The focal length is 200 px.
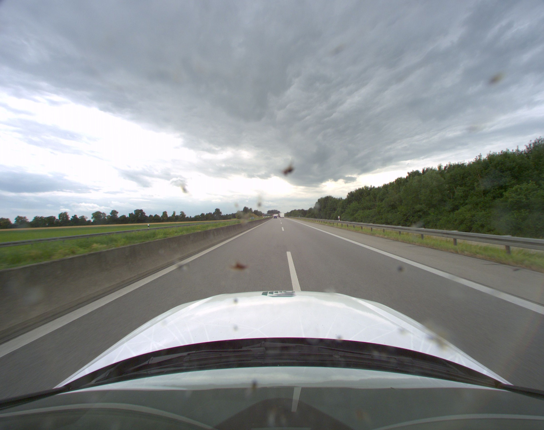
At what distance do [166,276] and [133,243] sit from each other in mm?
1453

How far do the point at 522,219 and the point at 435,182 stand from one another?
47.9 feet

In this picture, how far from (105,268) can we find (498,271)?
941 centimetres

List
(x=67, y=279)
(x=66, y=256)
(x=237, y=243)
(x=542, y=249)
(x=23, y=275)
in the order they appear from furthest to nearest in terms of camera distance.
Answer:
(x=237, y=243) → (x=542, y=249) → (x=66, y=256) → (x=67, y=279) → (x=23, y=275)

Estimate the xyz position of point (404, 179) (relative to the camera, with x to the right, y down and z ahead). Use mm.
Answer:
(39971, -10447, 63295)

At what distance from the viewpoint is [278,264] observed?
6.34 metres

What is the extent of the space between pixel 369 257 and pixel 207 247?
23.9 feet

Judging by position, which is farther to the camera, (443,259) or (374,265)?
(443,259)

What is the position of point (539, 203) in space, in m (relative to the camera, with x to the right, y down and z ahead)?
(27.42, -1.06, 21.14)

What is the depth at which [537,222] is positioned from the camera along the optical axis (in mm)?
21052

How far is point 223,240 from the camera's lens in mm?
12919

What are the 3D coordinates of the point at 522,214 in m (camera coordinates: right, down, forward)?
(27.56, 0.07, 22.72)

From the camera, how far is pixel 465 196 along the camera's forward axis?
108 ft

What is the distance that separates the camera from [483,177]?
30503 mm

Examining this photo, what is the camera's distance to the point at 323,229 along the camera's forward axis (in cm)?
2088

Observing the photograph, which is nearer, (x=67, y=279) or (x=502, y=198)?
(x=67, y=279)

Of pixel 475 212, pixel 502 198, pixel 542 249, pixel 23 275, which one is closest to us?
pixel 23 275

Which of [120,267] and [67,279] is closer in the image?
[67,279]

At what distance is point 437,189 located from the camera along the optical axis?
36288 millimetres

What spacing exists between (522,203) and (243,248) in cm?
3267

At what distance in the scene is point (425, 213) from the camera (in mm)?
38169

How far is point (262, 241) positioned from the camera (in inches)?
475

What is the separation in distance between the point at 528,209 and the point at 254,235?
31022mm
